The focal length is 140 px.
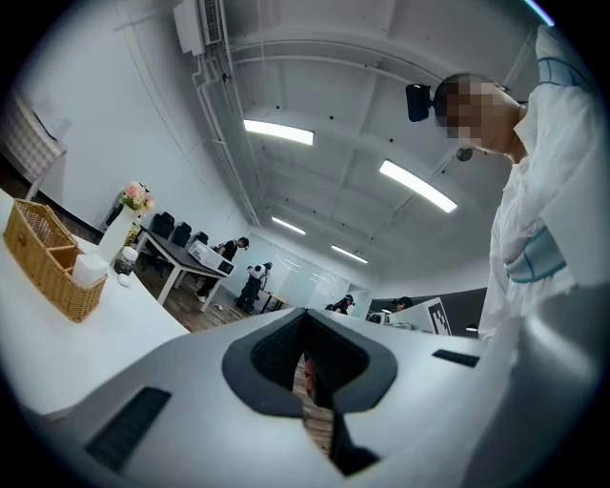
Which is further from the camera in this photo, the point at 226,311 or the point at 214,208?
the point at 214,208

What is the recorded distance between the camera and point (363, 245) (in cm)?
506.6

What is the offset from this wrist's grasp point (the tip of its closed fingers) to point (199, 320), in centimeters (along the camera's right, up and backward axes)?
(-151.7, -111.7, -153.9)

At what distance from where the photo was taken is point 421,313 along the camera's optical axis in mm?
112

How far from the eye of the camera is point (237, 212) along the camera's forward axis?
465.0 cm

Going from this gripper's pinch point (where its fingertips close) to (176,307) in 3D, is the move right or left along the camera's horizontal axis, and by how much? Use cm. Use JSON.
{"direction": "left", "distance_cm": 178.4}

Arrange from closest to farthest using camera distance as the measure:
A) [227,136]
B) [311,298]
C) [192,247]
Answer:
[192,247] → [227,136] → [311,298]

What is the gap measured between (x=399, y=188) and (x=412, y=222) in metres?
1.135

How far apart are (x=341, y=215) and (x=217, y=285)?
3.733m

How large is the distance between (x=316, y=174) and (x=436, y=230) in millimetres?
3363

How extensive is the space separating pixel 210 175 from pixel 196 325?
3237mm

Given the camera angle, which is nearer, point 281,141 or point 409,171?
point 409,171

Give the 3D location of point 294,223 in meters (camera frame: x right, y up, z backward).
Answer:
(-0.377, 0.675, -5.833)

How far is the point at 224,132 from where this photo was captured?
2438 mm

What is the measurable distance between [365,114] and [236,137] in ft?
9.226

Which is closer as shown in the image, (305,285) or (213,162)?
(213,162)

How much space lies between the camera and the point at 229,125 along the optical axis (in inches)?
95.62

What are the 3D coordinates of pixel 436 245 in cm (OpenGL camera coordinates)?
(373.5, -15.6, -324.0)

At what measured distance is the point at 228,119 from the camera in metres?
2.310

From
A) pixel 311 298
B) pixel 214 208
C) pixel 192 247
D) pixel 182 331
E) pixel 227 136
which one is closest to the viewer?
pixel 182 331

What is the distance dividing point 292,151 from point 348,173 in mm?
1413

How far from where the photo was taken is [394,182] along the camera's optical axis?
2564 mm

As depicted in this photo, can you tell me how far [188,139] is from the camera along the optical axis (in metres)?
2.018

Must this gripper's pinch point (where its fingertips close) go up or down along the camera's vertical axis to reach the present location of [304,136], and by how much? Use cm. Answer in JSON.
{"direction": "up", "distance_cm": 144.1}

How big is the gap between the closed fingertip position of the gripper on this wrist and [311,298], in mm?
5054

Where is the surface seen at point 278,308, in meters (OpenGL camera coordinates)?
(-0.757, -2.044, -4.017)

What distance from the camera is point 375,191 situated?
118.39 inches
